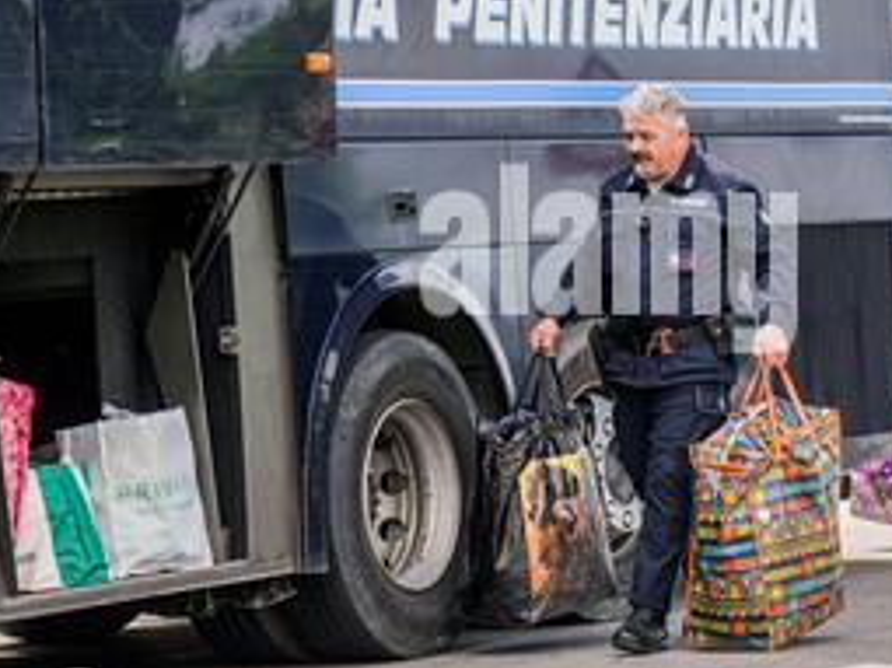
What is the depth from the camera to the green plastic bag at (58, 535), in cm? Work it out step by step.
Edge pixels: (63, 463), (63, 589)
Actual size across the view ≈ 35.5 cm
Apparent size = 589 - 463 = 126 px
Focal length ≈ 3790 px
Depth = focal length · actual size / apparent size = 3790 · 35.5 / 126 = 1067.8 cm
